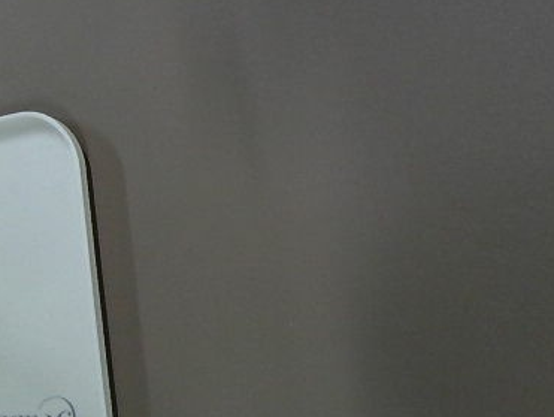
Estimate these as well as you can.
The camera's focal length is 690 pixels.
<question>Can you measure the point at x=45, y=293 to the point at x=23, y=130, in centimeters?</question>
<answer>9.2 cm.</answer>
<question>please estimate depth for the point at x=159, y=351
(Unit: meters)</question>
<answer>0.374 m.</answer>
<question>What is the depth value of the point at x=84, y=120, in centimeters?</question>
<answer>38.8 cm.</answer>
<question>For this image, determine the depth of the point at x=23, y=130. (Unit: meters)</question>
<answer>0.401 m.</answer>
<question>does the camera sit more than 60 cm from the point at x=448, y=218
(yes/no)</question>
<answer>No.</answer>
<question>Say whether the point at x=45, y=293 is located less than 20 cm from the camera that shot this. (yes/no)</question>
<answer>No.</answer>
